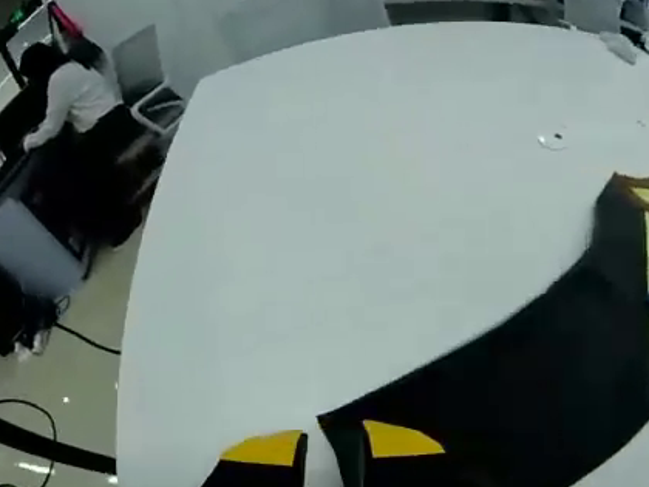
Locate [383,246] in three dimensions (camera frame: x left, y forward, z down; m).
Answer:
(-0.044, 0.241, 0.002)

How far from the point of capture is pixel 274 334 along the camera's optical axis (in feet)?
0.700

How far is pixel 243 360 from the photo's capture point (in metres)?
0.205

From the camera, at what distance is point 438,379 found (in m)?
0.167

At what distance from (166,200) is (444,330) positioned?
0.335 metres

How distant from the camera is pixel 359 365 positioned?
186 millimetres

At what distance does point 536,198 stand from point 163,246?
356 millimetres

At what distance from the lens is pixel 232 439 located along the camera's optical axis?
17.0 centimetres

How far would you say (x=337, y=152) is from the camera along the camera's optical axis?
1.102 feet

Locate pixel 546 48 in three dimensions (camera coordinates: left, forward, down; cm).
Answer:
(-49.0, 51.3, -45.7)

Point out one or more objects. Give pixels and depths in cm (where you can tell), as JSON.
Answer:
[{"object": "dark grey sleeve", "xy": [547, 374], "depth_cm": 14.8}, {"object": "brown collar", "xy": [648, 192]}, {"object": "large white table", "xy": [331, 204], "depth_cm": 28.4}]

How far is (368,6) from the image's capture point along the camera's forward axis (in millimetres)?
742

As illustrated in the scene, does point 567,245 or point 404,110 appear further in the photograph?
point 404,110

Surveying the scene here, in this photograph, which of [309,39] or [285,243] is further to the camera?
[309,39]

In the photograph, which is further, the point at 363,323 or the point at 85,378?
the point at 85,378

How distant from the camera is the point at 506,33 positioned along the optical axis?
596 mm

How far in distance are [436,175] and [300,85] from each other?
12.62 inches

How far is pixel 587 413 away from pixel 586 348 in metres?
0.042
